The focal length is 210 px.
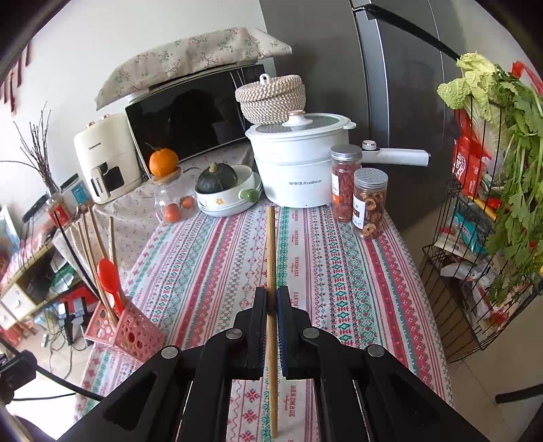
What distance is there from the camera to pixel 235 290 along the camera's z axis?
328 mm

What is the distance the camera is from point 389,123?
0.416 m

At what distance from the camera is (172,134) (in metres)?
0.512

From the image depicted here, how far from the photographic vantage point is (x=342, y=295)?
28.3cm

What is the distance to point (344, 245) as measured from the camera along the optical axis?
1.170 ft

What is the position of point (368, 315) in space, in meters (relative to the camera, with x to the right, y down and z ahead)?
(0.129, 0.103, 0.248)

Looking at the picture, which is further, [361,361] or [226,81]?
[226,81]

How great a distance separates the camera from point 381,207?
12.30 inches

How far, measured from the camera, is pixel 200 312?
305 mm

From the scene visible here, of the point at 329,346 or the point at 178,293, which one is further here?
the point at 178,293

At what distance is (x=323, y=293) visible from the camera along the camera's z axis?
0.294 metres

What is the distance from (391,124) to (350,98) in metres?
0.156

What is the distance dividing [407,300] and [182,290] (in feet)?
1.208

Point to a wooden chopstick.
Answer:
[270,272]

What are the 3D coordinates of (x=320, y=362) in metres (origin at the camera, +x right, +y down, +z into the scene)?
(0.017, 0.043, 0.062)

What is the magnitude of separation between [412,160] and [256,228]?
1.298 ft

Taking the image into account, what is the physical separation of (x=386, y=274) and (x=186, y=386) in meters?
0.311

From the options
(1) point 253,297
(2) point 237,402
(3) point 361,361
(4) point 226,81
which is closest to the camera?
(3) point 361,361
